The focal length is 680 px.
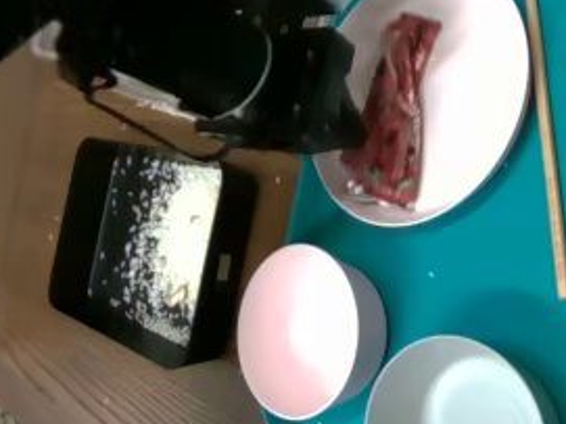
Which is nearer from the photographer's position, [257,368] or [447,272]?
[447,272]

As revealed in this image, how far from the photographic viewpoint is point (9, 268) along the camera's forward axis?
3.120 feet

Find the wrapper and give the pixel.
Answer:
(397, 111)

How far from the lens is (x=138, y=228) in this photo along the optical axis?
0.719 metres

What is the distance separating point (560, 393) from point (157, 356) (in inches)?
15.34

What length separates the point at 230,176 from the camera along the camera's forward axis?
1.890 ft

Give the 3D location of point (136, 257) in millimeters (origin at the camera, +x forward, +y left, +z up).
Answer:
(714, 146, -47)

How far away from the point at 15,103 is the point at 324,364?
2.201 feet

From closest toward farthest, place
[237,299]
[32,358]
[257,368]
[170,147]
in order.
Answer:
[257,368] → [237,299] → [170,147] → [32,358]

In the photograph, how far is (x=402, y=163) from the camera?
463mm

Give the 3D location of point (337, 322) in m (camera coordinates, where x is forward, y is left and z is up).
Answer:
(0.486, -0.040, -0.080)

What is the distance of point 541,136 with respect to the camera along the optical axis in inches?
15.51

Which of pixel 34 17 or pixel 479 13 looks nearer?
pixel 34 17

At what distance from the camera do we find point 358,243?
0.495m

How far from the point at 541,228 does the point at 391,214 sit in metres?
0.108

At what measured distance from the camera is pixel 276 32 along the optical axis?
380 millimetres

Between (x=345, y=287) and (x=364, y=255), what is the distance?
28 mm

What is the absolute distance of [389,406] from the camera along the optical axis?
1.334ft
